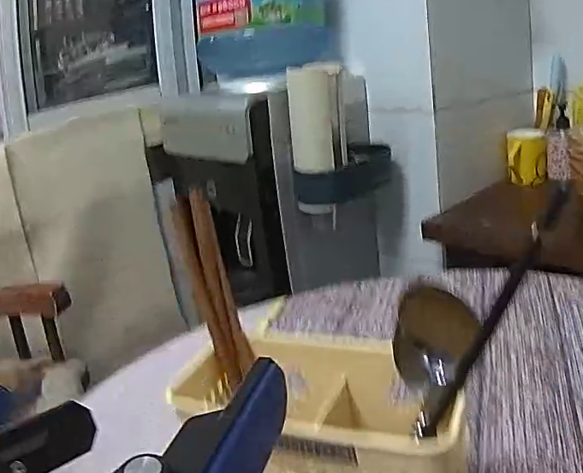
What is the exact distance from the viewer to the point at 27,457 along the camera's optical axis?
0.140m

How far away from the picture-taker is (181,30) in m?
1.103

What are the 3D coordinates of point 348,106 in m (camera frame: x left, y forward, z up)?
(-0.101, 0.967, 0.243)

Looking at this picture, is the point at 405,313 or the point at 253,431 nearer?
the point at 253,431

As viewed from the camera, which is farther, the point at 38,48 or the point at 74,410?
the point at 38,48

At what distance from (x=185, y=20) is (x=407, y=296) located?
3.447 ft

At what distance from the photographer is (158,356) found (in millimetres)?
587

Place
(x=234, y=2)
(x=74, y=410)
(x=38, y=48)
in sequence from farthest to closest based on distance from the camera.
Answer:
(x=38, y=48), (x=234, y=2), (x=74, y=410)

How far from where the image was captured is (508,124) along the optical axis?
3.411ft

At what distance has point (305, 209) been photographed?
2.904 ft

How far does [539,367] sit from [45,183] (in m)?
0.903

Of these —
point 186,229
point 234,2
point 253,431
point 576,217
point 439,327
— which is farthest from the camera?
point 234,2

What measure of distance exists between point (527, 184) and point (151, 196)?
31.18 inches

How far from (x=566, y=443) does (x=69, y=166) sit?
0.953 metres

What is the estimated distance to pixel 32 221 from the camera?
93.8cm

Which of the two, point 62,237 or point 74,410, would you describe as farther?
point 62,237

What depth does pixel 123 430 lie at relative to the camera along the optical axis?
46.4 centimetres

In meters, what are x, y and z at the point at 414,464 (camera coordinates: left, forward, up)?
(-0.045, 0.194, -0.092)

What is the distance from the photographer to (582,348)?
17.80 inches

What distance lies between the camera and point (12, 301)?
80.8 cm

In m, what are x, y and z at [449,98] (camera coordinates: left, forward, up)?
(-0.278, 0.902, 0.252)

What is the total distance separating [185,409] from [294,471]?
59mm

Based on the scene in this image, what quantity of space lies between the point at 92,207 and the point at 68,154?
117 millimetres
